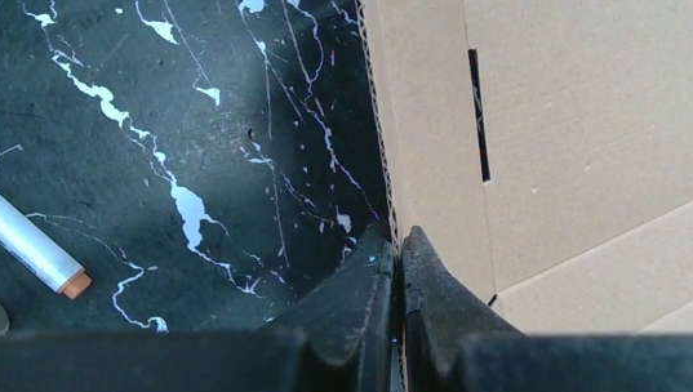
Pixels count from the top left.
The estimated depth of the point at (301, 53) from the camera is 0.260 metres.
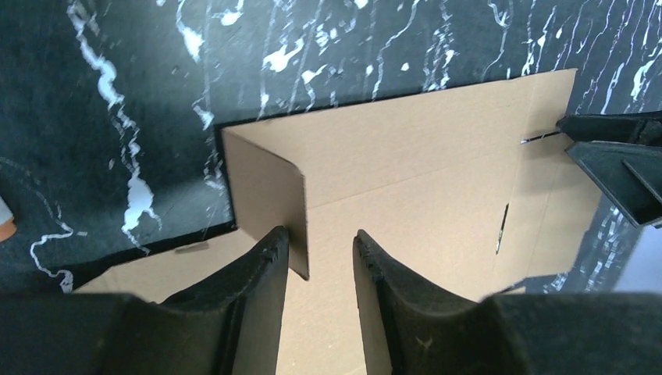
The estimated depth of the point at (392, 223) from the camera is 0.255 metres.
